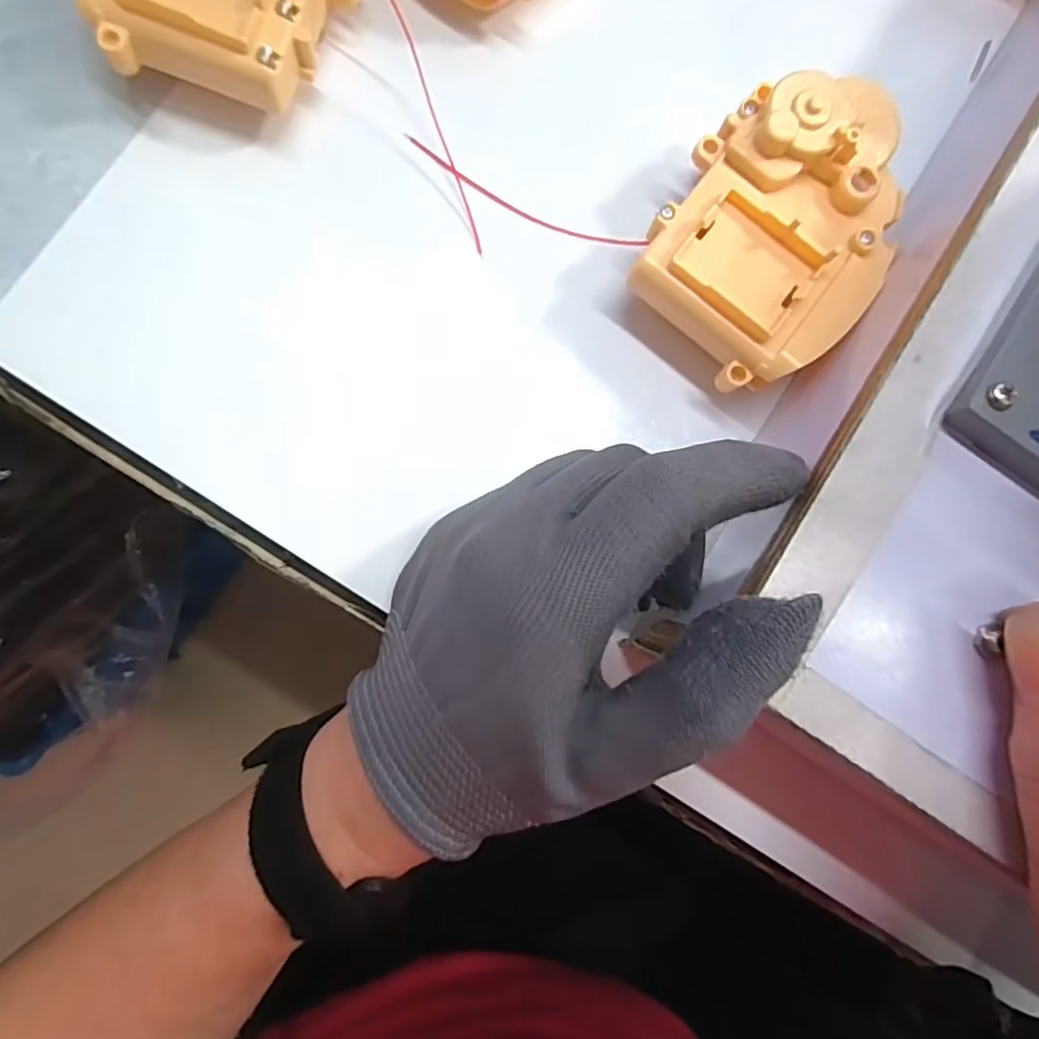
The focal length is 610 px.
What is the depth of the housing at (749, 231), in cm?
21.1
